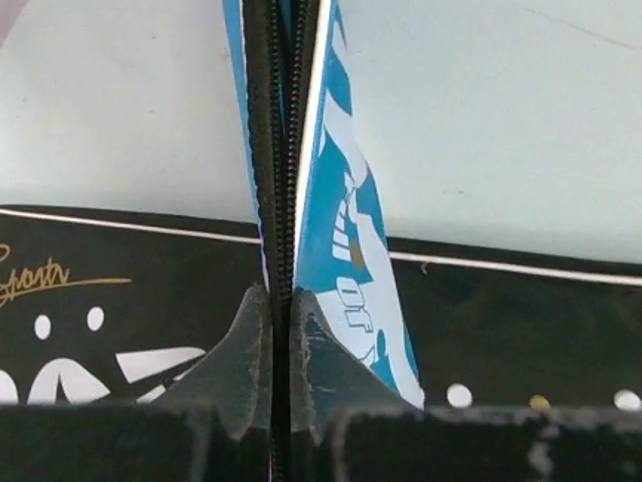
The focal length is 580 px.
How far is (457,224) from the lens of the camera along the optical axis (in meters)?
0.343

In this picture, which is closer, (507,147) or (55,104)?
(507,147)

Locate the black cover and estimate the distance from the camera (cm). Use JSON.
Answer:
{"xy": [65, 301], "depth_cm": 41.1}

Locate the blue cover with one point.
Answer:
(331, 152)

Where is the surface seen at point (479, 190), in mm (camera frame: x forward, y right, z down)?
(339, 91, -29)

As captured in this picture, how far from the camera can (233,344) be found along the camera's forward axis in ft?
0.338

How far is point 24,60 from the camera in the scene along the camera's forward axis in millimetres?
472

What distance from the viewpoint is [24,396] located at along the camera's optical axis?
1.399 ft

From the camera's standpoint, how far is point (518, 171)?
332 millimetres

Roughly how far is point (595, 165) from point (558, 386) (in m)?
0.120

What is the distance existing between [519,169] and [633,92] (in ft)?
0.226

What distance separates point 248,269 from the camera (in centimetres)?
36.4

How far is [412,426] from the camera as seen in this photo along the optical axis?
0.034 metres

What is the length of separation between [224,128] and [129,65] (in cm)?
10.0

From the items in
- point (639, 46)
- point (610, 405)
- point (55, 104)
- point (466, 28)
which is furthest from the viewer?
point (55, 104)

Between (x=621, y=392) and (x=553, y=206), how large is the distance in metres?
0.102

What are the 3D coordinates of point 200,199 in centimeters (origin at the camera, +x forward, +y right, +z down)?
(40.7, -8.5, -2.9)

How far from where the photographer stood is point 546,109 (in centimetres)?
32.7

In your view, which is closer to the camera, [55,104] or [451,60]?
[451,60]
